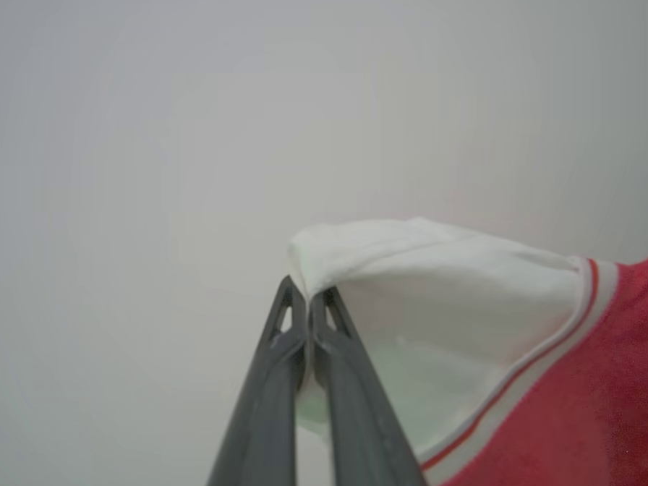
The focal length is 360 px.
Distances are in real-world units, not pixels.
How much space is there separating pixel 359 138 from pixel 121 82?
238 millimetres

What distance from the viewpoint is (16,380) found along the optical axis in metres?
0.305

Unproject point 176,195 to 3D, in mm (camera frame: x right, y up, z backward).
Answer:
(-141, 46, -335)

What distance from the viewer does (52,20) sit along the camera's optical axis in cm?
31.6

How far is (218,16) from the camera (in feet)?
1.113

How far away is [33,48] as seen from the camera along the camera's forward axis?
0.314 metres

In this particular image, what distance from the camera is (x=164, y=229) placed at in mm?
334

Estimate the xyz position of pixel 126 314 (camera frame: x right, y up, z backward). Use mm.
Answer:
(-185, -67, -327)

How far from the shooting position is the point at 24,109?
12.30 inches

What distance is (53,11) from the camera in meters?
0.316

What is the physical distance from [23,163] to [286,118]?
0.251m

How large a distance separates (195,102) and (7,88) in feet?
0.583

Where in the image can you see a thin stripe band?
(584, 298)

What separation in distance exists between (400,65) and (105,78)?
0.293 meters

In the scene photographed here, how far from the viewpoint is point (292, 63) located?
1.144 feet
